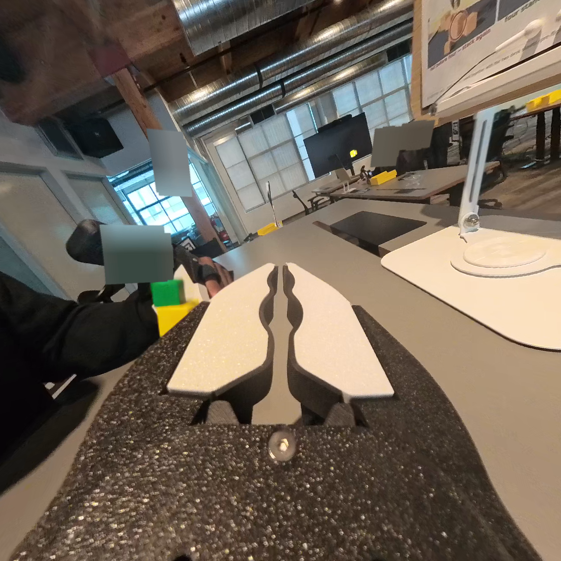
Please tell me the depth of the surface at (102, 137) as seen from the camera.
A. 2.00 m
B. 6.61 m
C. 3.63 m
C
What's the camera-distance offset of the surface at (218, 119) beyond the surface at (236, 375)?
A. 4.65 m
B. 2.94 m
A
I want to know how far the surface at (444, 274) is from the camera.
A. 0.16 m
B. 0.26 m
B
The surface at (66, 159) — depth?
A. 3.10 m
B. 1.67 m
A
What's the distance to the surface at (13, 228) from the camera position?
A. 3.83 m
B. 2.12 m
B
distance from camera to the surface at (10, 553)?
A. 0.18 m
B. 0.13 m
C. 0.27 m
A
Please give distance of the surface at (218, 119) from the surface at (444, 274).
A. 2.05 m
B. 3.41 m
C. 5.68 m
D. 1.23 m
C
